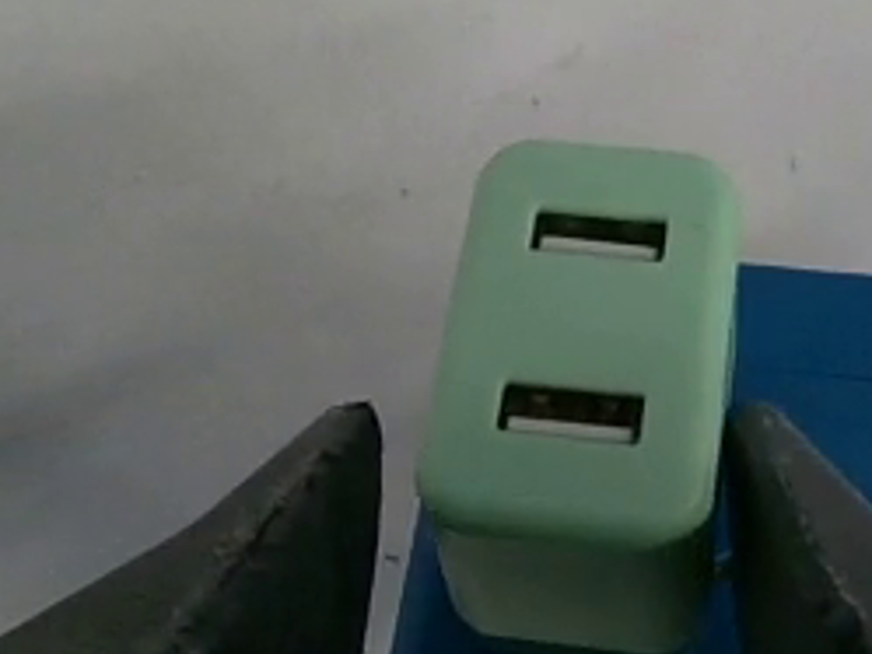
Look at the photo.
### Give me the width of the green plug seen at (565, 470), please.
Best guess: 2.6 centimetres.

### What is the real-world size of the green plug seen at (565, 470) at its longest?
5.2 centimetres or so.

